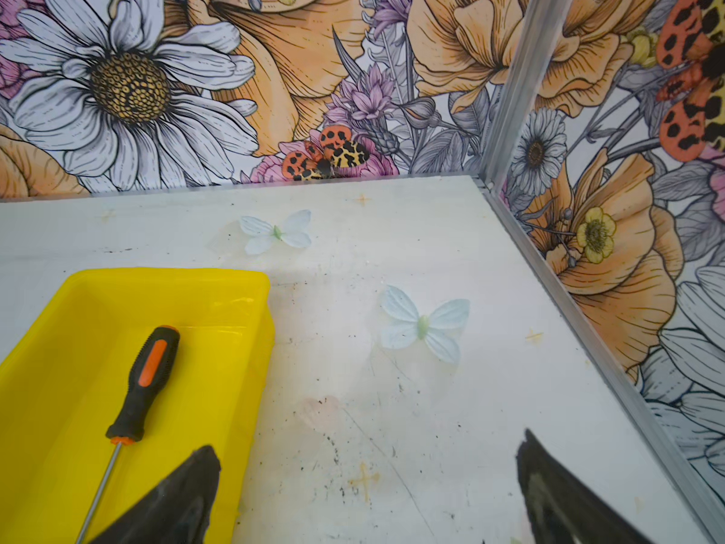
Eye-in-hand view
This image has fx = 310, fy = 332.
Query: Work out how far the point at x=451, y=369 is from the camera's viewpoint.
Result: 305 millimetres.
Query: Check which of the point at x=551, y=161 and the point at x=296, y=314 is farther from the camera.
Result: The point at x=551, y=161.
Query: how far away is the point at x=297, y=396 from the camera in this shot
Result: 285 millimetres.
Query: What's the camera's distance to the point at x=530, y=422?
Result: 271 millimetres.
